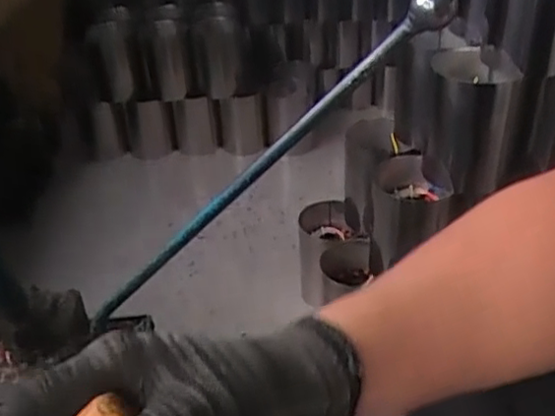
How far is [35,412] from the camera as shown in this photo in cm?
26.2

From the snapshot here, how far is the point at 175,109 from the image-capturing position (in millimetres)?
1579

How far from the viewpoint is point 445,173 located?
34.70 inches

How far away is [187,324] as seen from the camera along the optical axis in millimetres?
1210

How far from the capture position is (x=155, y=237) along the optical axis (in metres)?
1.435

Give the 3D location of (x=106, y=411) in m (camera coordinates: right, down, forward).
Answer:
(-0.068, 0.081, 0.255)

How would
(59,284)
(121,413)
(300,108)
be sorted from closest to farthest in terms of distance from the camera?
(121,413) → (59,284) → (300,108)

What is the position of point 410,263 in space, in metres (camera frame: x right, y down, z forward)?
(0.082, 0.034, 0.395)

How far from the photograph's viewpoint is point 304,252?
1.094 metres

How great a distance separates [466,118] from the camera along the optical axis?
32.92 inches

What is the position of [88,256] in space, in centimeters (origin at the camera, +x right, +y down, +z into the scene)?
(-41.5, 10.6, 140.5)

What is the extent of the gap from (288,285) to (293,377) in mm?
1010

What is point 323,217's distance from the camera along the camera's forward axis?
3.826 feet

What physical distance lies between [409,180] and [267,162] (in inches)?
22.79

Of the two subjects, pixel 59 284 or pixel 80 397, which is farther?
pixel 59 284

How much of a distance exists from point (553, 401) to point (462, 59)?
1.713ft

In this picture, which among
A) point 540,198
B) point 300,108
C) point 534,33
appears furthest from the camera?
point 300,108

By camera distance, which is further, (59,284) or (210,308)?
(59,284)

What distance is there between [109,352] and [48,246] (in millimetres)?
1230

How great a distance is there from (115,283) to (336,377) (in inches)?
46.17

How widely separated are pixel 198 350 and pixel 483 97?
0.637 m

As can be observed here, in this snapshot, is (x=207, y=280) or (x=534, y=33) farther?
(x=207, y=280)

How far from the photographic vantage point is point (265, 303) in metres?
1.282
